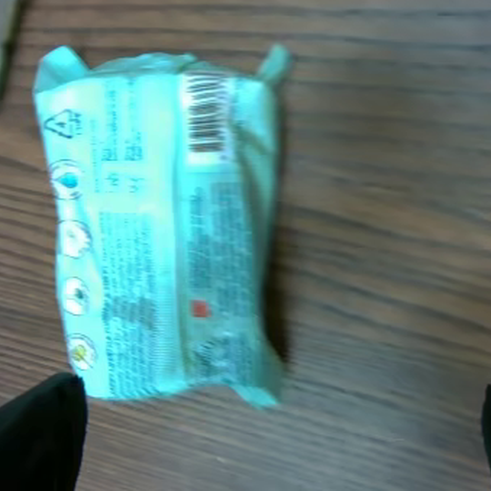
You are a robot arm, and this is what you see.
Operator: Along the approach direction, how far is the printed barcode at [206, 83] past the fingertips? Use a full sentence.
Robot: Counting only the direction the gripper points, the printed barcode at [206, 83] is ahead of the jaw tips by 7.1 cm.
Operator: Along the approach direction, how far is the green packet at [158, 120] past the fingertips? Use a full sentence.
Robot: Counting only the direction the gripper points, the green packet at [158, 120] is ahead of the jaw tips by 6.8 cm.
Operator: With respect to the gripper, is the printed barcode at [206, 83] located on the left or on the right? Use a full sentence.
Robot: The side of the gripper that the printed barcode at [206, 83] is on is the left.
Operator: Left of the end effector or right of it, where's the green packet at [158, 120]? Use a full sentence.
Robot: Relative to the gripper, the green packet at [158, 120] is on the left.
